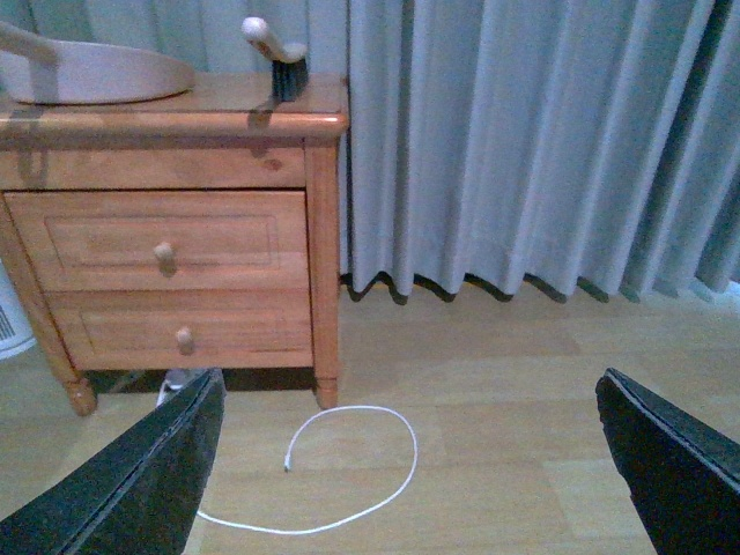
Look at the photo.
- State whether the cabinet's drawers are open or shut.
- Shut
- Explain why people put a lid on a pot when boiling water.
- A lid traps heat and steam, so the water boils faster.
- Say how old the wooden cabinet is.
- Can't tell from the photo
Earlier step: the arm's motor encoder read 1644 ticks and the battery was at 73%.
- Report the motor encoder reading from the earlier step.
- The motor encoder read 1644 ticks.
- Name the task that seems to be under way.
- Possibly picking up a white cable
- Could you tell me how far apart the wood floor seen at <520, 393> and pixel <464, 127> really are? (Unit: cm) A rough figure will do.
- 53 cm
